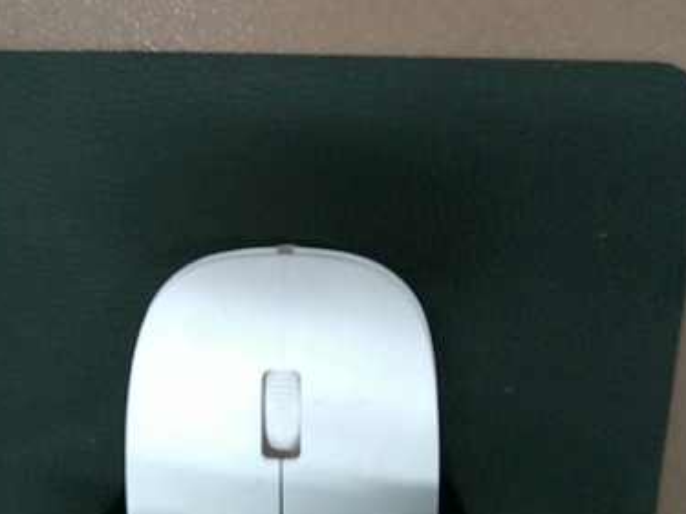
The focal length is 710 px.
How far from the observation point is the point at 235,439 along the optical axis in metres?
0.129

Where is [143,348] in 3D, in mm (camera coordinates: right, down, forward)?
(-36, 17, 129)

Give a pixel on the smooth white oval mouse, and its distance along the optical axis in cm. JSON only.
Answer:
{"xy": [278, 465], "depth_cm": 13.0}

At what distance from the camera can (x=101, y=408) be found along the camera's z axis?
0.143 m

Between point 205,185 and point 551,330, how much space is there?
7.4 centimetres

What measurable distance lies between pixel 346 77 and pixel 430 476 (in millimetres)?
76

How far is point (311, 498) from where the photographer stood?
0.131m

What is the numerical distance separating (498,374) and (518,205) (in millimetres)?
34

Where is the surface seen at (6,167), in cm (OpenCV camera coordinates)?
(-6.4, -1.7, 13.3)

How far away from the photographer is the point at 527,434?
0.146 metres

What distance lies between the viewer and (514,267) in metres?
0.139

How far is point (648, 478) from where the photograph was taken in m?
0.148

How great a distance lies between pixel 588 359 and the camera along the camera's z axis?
0.468 ft

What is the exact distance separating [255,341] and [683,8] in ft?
0.325

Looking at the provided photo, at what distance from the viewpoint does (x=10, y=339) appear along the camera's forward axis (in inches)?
5.51
